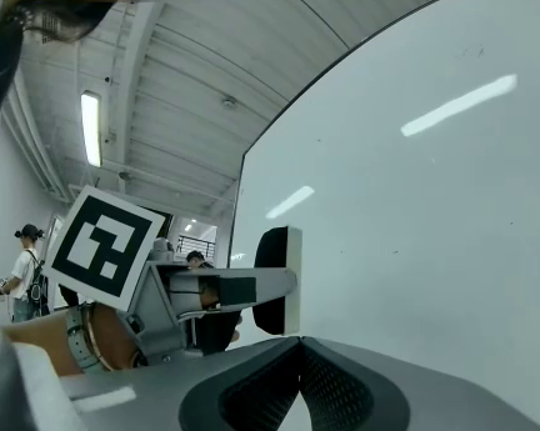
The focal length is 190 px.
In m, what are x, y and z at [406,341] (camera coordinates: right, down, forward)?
(0.141, 0.130, 0.136)

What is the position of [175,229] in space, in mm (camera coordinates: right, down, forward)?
(-1692, 203, 3319)

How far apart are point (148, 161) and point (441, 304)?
9.951 ft

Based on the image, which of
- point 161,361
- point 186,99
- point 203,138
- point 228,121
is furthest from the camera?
point 203,138

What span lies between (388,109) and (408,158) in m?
0.10

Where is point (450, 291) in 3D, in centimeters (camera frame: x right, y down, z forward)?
(17.0, 6.6, 11.9)

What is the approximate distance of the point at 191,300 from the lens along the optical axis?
12.5 cm

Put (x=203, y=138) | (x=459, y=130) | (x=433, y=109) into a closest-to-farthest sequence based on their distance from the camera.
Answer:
(x=459, y=130), (x=433, y=109), (x=203, y=138)

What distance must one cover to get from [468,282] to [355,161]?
224 mm

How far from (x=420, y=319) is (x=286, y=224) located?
0.937ft

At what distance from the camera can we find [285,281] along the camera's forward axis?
0.16 meters

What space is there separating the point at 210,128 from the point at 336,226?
2.09 m

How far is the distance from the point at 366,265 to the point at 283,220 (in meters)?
0.21

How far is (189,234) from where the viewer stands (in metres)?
3.68

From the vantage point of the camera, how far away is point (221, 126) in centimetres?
196.8

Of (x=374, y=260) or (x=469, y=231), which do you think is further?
(x=374, y=260)

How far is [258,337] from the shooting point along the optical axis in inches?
13.81

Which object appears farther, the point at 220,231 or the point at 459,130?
the point at 220,231

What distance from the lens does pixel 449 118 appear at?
0.16 meters

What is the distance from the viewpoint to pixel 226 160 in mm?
2440

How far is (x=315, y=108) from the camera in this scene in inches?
16.36

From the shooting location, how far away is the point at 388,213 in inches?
8.06

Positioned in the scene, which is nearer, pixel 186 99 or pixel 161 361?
pixel 161 361
